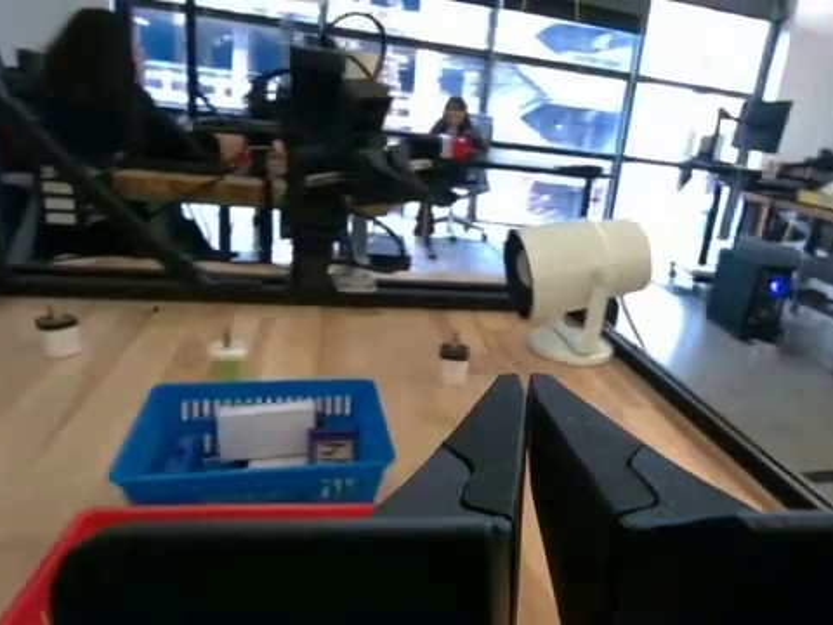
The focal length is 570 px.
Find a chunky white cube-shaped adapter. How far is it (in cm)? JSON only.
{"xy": [262, 427], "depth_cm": 38.3}
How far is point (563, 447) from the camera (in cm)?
7.7
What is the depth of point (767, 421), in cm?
239.5
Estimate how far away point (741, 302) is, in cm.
323.3
